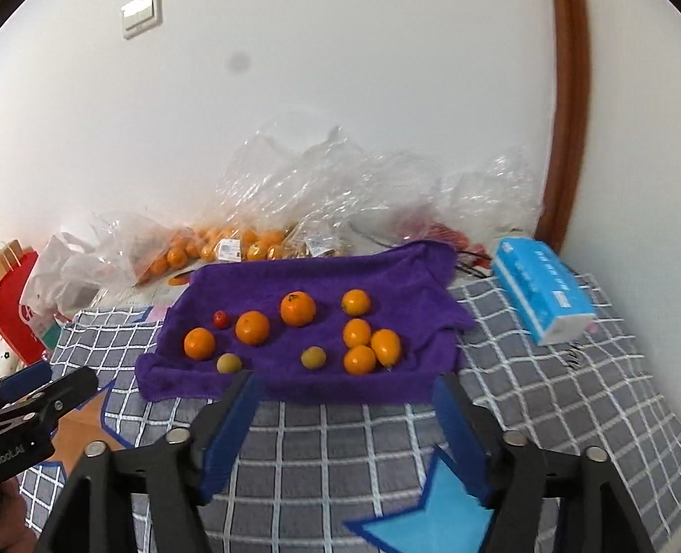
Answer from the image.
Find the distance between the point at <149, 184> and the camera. 0.518 meters
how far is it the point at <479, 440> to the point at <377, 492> 0.193 meters
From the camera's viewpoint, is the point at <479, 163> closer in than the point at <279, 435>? no
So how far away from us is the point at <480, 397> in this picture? 0.265 meters
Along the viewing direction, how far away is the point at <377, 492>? 0.209 meters
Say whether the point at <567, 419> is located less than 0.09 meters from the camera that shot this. no
